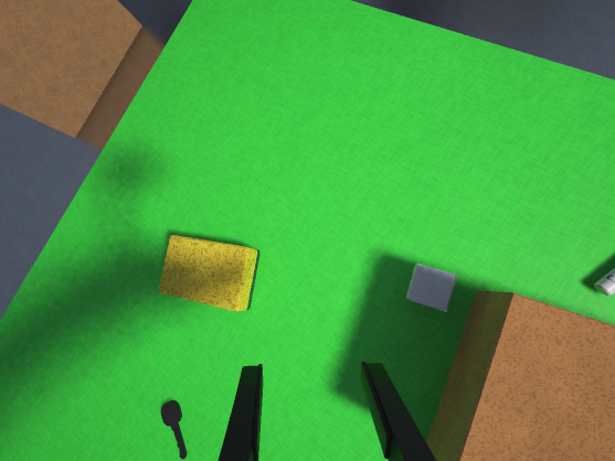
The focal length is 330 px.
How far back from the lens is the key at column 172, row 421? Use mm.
323 mm
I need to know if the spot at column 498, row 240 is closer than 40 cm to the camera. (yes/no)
yes
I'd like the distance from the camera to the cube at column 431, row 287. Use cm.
26.2 cm
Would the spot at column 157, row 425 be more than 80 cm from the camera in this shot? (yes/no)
no
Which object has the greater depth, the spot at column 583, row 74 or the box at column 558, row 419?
the spot at column 583, row 74
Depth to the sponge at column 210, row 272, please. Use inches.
12.3 in
